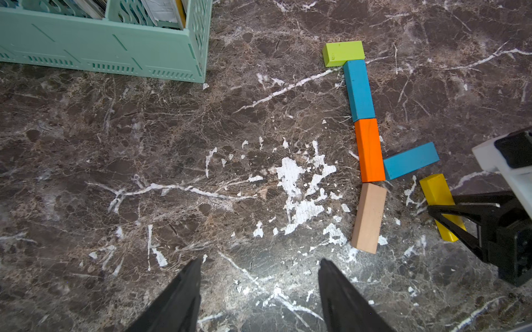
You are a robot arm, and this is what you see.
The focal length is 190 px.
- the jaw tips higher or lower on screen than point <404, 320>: Higher.
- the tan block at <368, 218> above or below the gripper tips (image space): Above.
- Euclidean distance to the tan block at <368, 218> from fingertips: 0.232 m.
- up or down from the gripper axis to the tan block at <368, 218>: Down.
